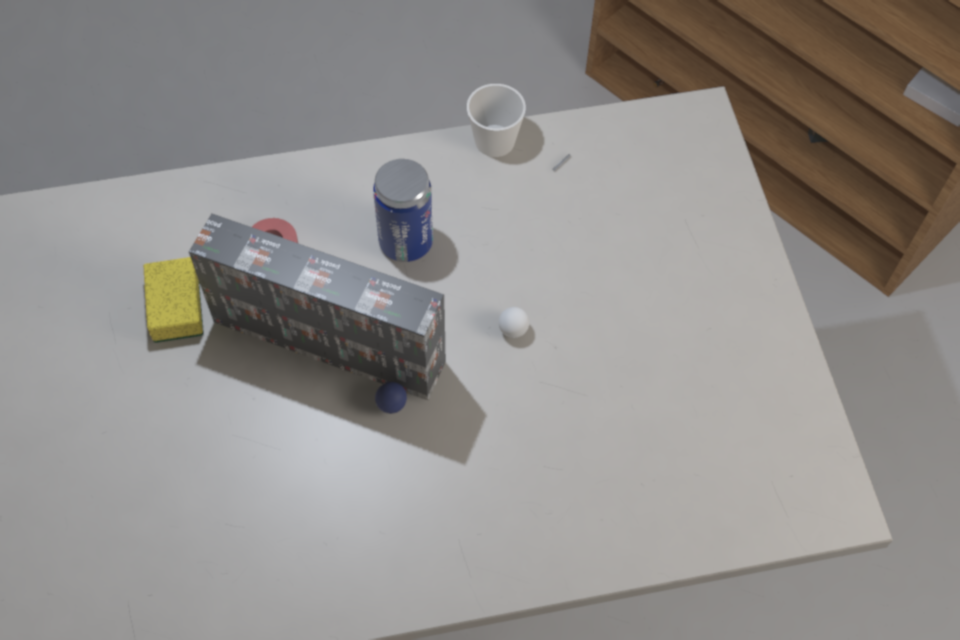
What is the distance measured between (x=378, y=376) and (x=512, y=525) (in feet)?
0.831

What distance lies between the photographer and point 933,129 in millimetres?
2310

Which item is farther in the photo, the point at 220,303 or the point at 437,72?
the point at 437,72

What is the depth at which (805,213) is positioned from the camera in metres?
2.781

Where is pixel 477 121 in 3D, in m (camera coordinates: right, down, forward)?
(-0.004, -0.280, 1.769)

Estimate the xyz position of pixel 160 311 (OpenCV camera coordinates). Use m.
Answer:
(-0.408, -0.011, 1.599)

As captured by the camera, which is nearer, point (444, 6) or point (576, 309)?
point (576, 309)

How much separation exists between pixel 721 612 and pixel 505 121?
1.098 meters

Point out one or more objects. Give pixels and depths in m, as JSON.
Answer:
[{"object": "box", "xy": [321, 305], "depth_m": 1.469}, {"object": "sponge", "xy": [172, 300], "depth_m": 1.607}]

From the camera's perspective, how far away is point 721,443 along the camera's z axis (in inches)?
61.53

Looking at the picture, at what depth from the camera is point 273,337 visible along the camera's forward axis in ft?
5.258

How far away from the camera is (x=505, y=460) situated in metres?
1.548

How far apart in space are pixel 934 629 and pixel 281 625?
1.429 metres

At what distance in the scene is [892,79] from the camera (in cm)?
236.6

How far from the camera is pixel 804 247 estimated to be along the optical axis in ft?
9.049

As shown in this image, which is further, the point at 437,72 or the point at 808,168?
the point at 437,72

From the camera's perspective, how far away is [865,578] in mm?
2397

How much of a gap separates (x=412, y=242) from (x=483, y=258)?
0.108m
